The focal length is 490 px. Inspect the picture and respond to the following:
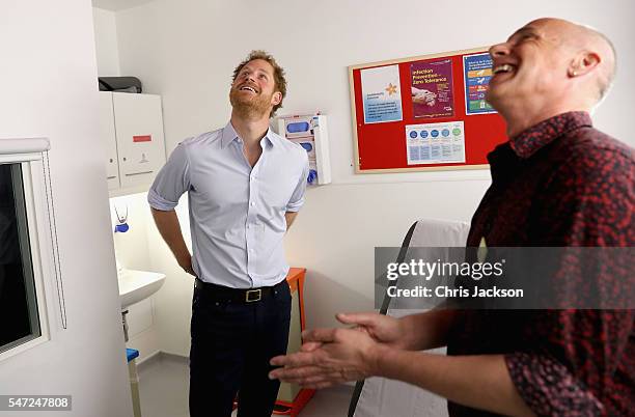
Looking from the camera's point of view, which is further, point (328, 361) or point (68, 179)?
point (68, 179)

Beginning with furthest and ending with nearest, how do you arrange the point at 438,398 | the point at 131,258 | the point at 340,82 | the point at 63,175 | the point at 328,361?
the point at 131,258 > the point at 340,82 > the point at 438,398 > the point at 63,175 > the point at 328,361

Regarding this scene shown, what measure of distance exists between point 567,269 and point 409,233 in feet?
5.93

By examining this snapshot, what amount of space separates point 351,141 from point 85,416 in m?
1.96

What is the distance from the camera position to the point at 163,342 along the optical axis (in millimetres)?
3740

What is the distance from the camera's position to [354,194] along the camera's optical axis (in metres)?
2.99

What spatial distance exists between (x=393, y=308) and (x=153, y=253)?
6.82ft

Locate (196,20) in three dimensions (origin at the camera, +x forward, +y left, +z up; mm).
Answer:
(3303, 813, 1267)

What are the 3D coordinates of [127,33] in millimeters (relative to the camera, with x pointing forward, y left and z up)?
(3551, 1377, 1265)

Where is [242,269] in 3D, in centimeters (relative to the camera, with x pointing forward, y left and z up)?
(195, 30, -24)

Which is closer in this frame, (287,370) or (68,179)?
(287,370)

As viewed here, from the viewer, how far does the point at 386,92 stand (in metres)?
2.83

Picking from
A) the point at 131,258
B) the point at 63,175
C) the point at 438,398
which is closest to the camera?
the point at 63,175

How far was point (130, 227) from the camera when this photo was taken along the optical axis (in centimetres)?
355

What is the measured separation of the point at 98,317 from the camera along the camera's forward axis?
5.90ft

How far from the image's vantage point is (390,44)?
109 inches

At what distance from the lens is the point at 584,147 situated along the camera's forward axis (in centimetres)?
73

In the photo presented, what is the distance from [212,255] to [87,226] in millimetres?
471

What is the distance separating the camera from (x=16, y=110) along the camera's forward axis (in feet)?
4.88

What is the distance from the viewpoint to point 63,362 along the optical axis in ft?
5.43

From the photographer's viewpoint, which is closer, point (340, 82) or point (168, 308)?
point (340, 82)

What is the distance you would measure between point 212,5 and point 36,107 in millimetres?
1975

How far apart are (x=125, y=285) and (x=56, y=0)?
1.84m
